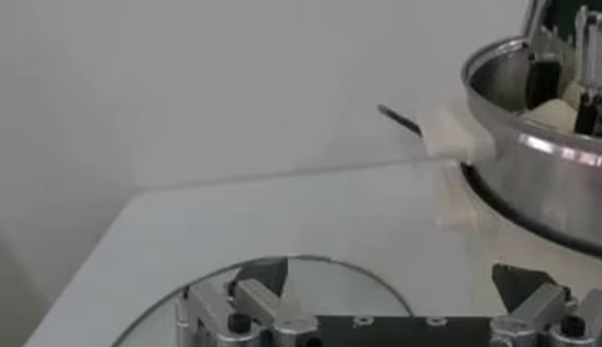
**Question:** In terms of distance to the camera, which is greater: point 145,159 or point 564,219?
**Answer:** Point 145,159.

**Question:** Give me the range from the camera to point 51,80. Use cm.
**Answer:** 68.2 centimeters.

**Question:** i need the depth for point 277,216
Use cm.
**Answer:** 63.6 centimeters.

**Question:** Estimate how far from the lens point 578,175 is. Use cm.
**Answer:** 26.3 centimeters.

